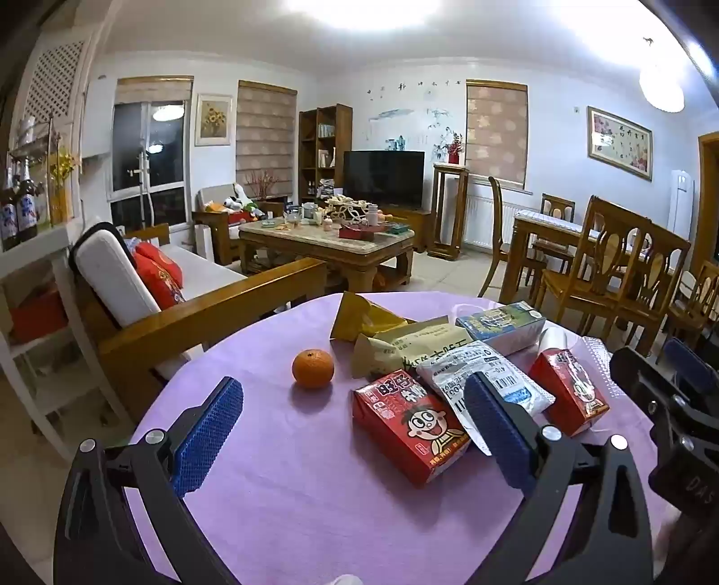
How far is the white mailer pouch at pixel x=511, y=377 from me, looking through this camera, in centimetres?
18.5

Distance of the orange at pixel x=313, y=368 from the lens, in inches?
9.4

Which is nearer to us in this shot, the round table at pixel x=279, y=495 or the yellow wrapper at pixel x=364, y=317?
round table

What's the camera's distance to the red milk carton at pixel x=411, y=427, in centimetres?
17.3

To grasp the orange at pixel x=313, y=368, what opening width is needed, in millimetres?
40

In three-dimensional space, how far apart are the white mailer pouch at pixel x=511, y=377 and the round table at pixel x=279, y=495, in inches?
7.5

